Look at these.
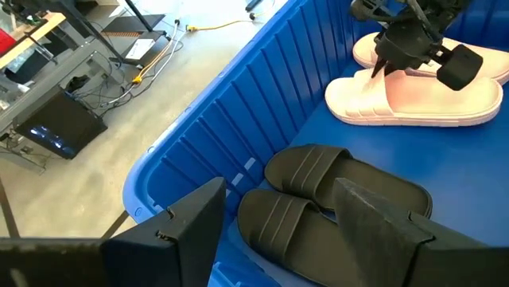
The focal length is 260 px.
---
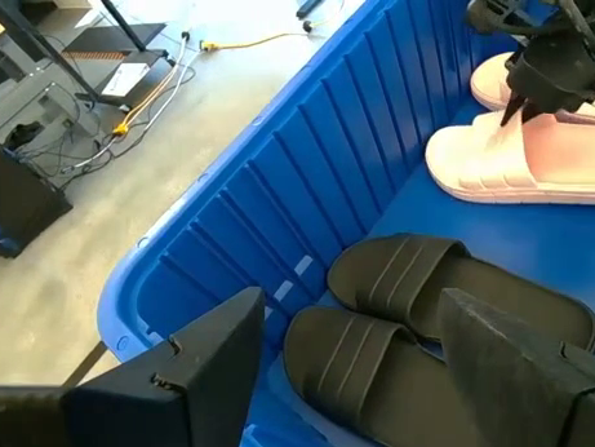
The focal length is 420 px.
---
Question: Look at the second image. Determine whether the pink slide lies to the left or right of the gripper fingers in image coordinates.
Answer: right

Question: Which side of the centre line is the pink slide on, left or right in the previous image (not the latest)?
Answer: right

